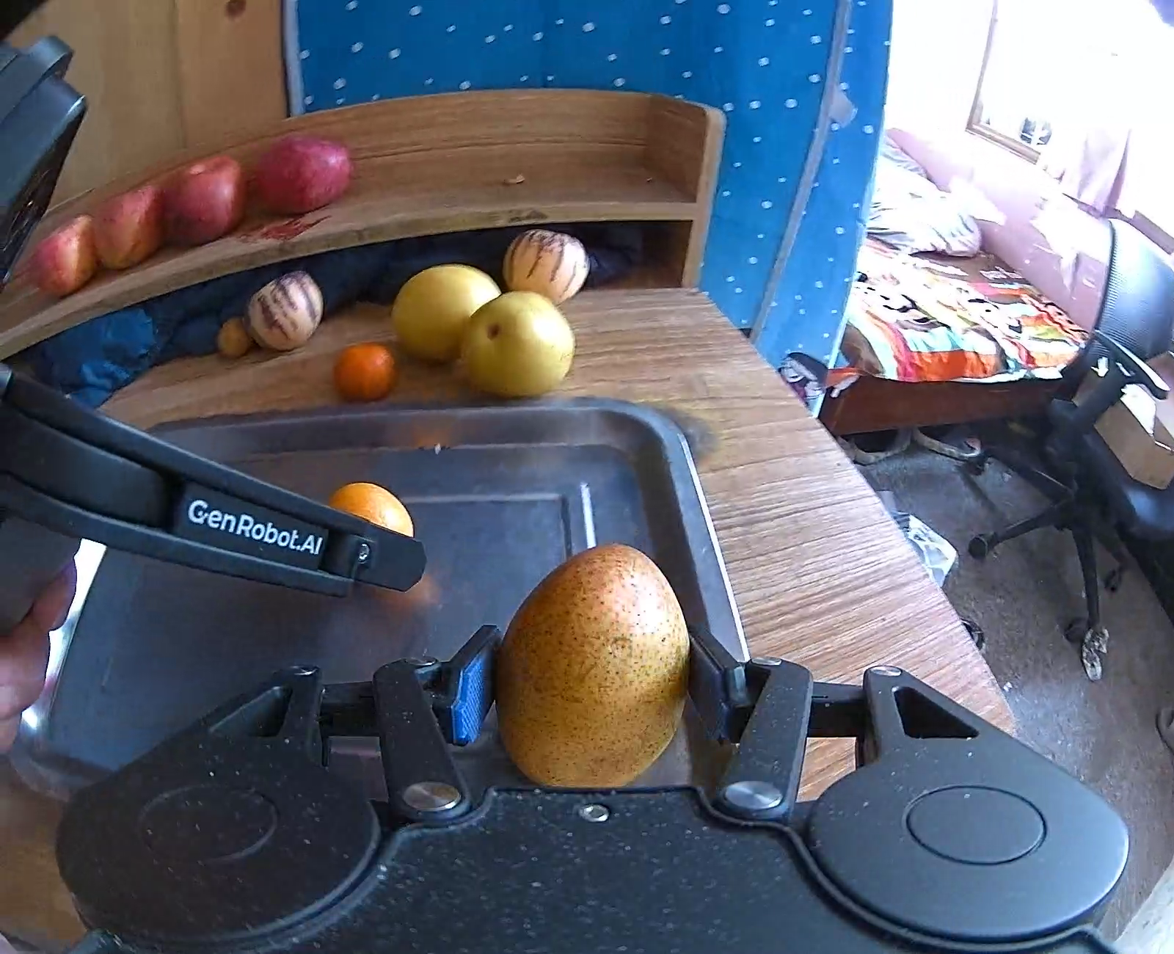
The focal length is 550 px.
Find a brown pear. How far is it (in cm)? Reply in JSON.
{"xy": [595, 668], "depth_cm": 11.2}
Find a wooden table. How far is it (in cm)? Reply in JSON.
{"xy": [793, 514], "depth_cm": 23.3}
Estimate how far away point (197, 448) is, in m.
0.231
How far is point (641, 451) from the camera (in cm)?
24.8
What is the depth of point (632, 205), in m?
0.324
